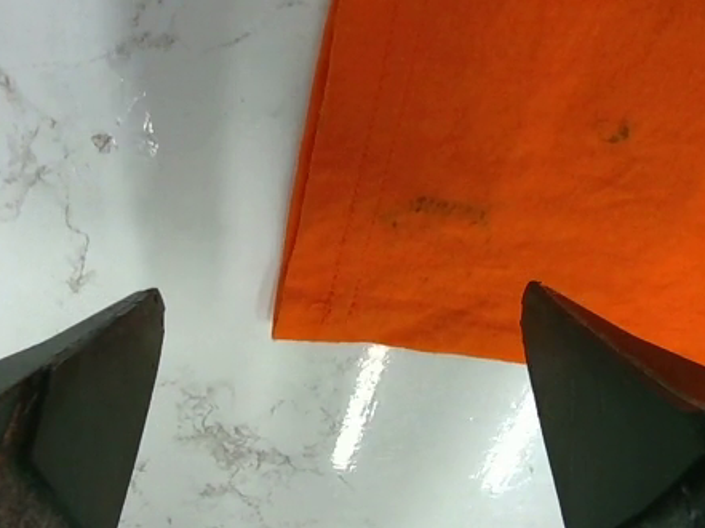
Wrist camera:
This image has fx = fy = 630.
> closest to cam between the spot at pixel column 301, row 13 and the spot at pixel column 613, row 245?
the spot at pixel column 301, row 13
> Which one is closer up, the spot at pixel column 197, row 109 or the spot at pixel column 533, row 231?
the spot at pixel column 197, row 109
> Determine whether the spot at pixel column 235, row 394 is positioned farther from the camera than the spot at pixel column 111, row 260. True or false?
true
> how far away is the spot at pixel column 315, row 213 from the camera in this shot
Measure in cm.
approximately 16.7 centimeters
